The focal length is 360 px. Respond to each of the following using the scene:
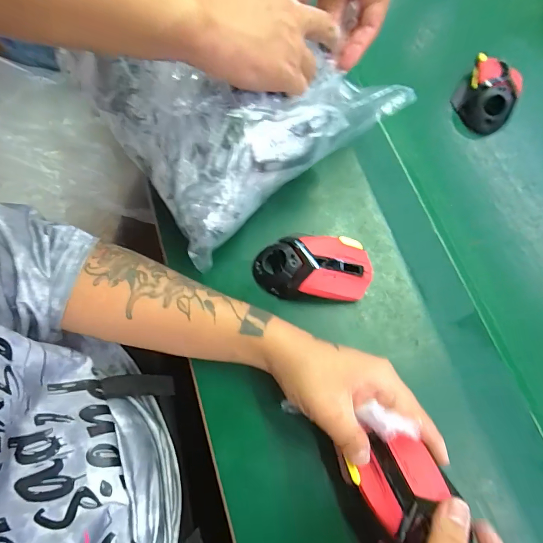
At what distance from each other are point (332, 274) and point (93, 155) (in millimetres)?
451

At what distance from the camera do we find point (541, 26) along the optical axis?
0.60m

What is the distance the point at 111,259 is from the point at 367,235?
266mm

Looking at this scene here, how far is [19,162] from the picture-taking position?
53.6 cm

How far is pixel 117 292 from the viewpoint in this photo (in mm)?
323

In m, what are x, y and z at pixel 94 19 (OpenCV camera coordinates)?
(-0.109, -0.155, 0.224)

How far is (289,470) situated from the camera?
1.093ft

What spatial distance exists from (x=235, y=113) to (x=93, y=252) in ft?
0.58

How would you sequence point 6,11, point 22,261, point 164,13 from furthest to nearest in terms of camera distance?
point 22,261
point 164,13
point 6,11

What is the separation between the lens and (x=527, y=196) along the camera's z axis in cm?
43.5

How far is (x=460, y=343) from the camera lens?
1.202 feet

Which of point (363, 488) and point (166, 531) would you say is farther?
point (166, 531)

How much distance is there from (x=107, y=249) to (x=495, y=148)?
1.526 feet

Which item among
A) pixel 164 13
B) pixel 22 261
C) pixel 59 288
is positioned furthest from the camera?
pixel 59 288

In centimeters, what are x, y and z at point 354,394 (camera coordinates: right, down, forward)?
(6.6, 9.9, 29.2)

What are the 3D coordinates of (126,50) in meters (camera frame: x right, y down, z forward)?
(-0.100, -0.153, 0.252)

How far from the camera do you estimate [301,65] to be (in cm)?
31.6

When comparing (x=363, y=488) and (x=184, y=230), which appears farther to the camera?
(x=184, y=230)

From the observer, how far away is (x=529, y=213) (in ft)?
1.40

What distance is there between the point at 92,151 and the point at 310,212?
0.39 m

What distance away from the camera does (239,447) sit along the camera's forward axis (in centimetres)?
33.9

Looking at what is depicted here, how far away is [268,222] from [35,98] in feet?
1.41

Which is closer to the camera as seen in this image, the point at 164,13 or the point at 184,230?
the point at 164,13
